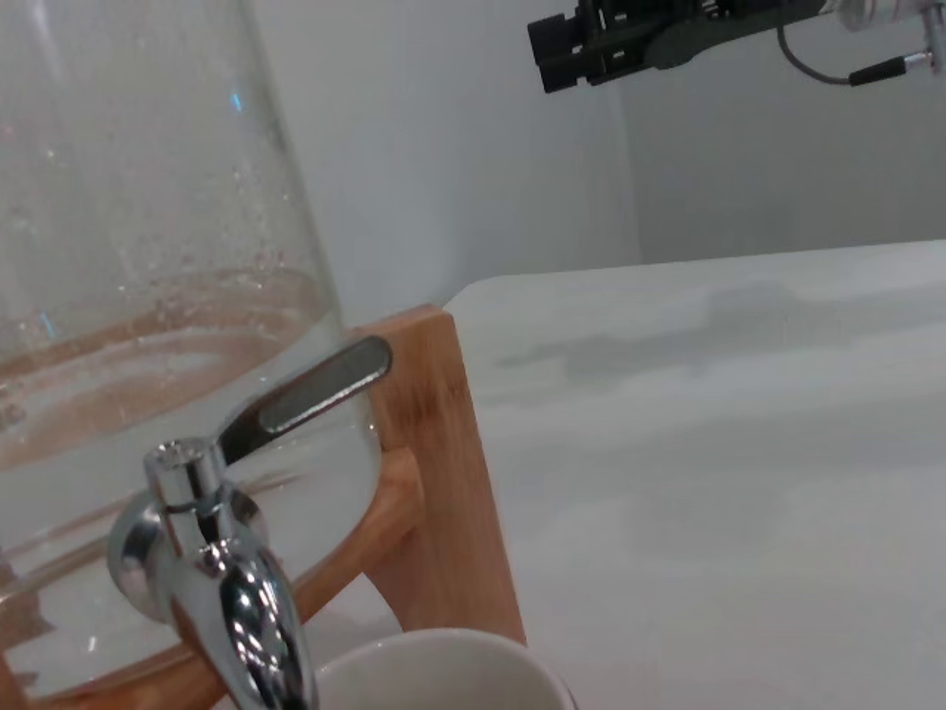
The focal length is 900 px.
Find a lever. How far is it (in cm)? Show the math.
Position in the image: (303, 395)
Edges: (220, 446), (390, 347)
Span in the image = √((390 − 220)² + (446 − 347)²) = 197 px
Real span ≈ 4.0 cm
Distance = focal length × real span ÷ span in the image = 900 × 4.0 ÷ 197 = 18.3 cm
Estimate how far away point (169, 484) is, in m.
0.175
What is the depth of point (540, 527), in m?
0.415
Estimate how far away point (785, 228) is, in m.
1.157
